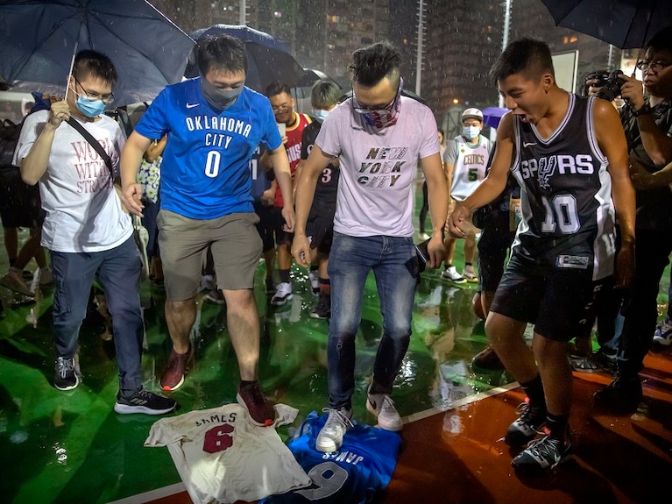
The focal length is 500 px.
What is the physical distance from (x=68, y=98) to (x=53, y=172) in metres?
0.50

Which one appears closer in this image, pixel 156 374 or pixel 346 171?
pixel 346 171

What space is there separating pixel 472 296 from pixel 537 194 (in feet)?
11.1

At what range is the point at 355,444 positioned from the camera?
2.98m

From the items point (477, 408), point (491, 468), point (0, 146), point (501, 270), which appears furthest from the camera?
point (0, 146)

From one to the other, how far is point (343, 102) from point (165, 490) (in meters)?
2.46

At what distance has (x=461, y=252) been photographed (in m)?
8.23

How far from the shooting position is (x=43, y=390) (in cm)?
374

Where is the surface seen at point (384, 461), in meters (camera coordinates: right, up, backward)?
(0.27, -1.19, -2.85)

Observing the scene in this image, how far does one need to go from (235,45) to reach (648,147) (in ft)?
9.05

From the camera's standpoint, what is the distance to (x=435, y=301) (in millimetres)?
5916

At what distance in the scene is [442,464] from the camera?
9.61ft

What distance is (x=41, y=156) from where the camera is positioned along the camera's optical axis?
3077 millimetres

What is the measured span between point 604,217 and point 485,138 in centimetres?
464

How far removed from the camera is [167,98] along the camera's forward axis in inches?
129

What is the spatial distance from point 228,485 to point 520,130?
2.54m

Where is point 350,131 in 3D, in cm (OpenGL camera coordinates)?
(9, 75, -310)

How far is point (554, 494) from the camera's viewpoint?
8.86ft

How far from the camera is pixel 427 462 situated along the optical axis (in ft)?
9.65

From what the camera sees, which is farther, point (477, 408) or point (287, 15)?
point (287, 15)

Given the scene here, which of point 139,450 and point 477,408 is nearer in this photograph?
point 139,450

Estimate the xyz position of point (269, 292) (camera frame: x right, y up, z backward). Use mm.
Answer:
(-796, -482, -6003)

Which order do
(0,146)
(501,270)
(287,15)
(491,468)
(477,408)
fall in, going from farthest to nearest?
(287,15)
(0,146)
(501,270)
(477,408)
(491,468)
